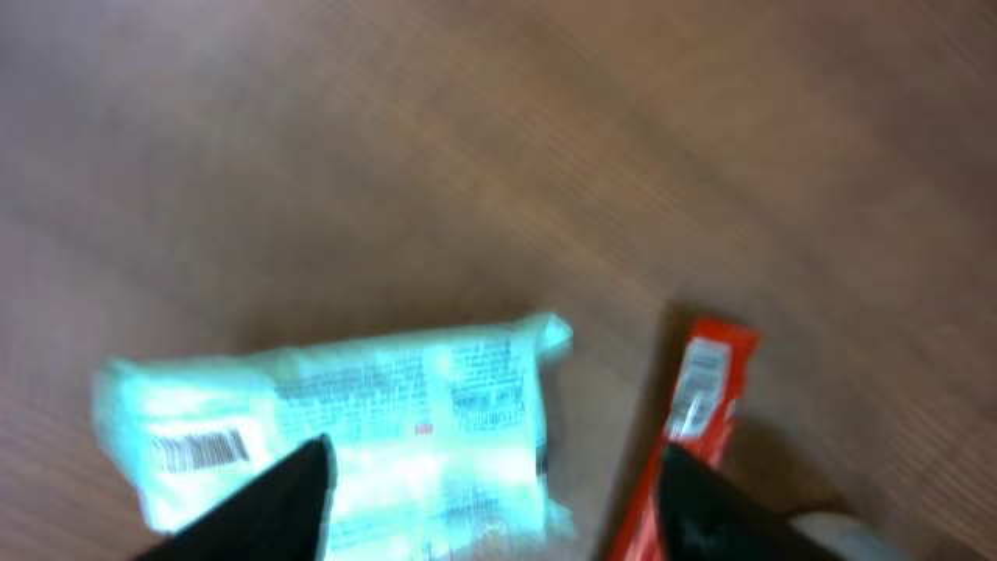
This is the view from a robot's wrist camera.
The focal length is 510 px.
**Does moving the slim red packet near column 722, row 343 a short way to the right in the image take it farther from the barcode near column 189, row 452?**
yes

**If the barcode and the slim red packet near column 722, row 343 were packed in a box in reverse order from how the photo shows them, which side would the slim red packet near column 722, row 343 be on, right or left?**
left

